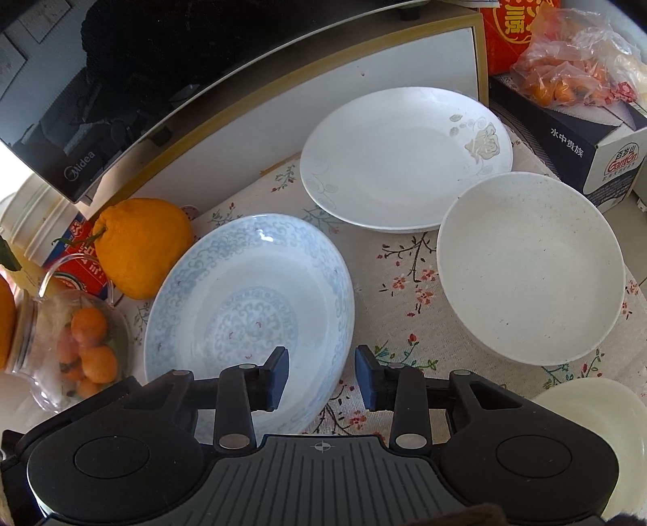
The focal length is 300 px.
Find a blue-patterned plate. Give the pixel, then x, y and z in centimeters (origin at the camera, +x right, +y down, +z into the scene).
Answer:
(251, 308), at (-5.5, 2.0, 22.4)

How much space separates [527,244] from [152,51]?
0.966 ft

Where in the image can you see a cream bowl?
[599, 425]

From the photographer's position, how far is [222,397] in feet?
0.24

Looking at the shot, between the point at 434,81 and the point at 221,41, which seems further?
the point at 434,81

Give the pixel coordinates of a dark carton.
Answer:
(586, 134)

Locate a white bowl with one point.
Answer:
[530,267]

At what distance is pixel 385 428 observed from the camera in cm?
15.5

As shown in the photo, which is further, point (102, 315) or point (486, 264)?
point (102, 315)

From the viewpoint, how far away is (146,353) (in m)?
0.20

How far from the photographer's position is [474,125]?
0.21m

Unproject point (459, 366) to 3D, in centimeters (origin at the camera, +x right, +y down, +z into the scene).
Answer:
(7.8, 4.9, 15.6)

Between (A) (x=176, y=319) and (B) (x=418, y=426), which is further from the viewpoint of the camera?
(A) (x=176, y=319)

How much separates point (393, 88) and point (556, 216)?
0.627ft

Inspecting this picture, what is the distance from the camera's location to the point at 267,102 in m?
0.25

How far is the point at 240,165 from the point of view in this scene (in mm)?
286

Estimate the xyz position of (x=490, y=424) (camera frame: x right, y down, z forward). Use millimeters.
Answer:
(39, 34, 57)

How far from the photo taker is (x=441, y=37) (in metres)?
0.22

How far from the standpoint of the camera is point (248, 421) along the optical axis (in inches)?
2.52

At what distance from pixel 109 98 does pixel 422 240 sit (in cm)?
26.0

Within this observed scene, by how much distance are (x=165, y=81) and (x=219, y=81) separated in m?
0.04
